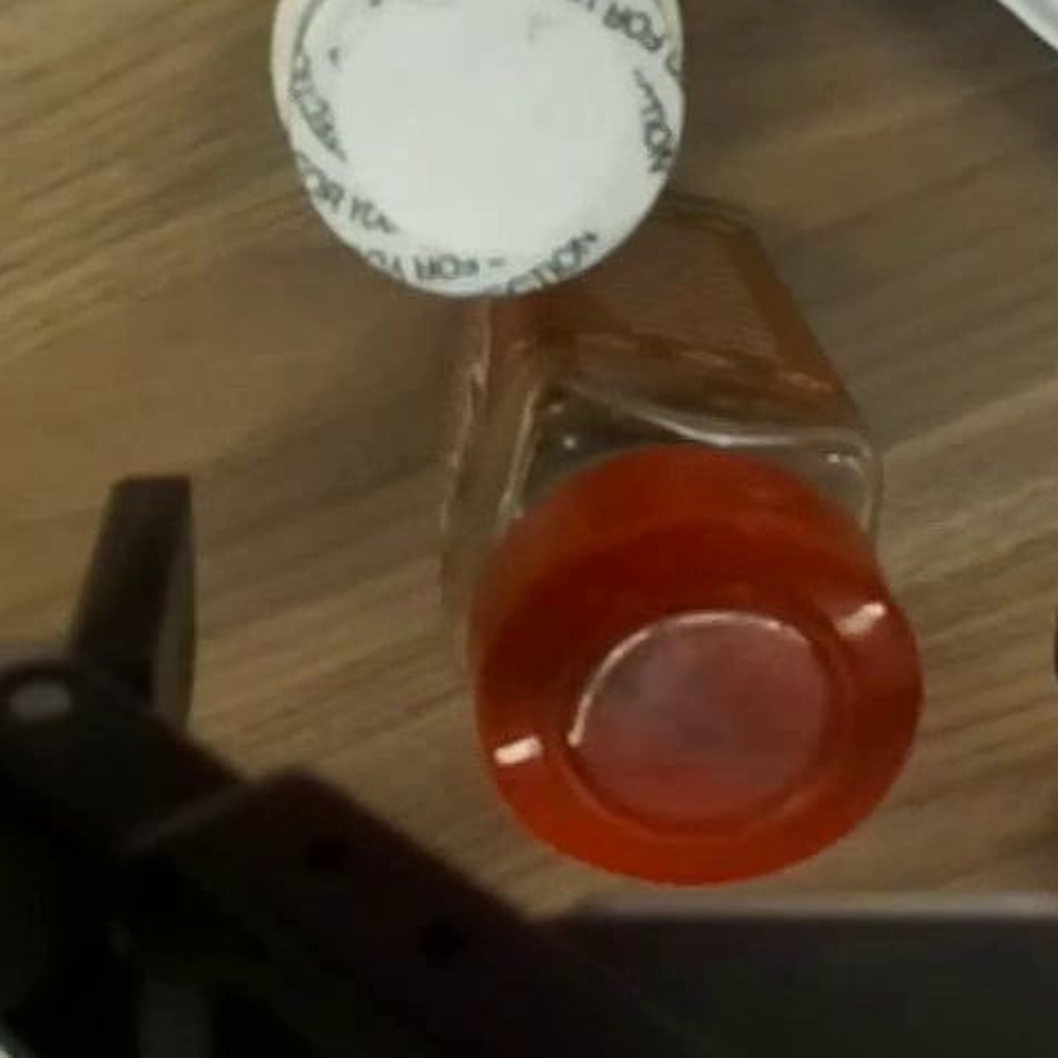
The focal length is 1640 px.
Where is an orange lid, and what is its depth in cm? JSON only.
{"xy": [690, 643], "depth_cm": 15.1}
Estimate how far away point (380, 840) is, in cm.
9.3
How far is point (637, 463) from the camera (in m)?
0.166
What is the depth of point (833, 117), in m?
0.246
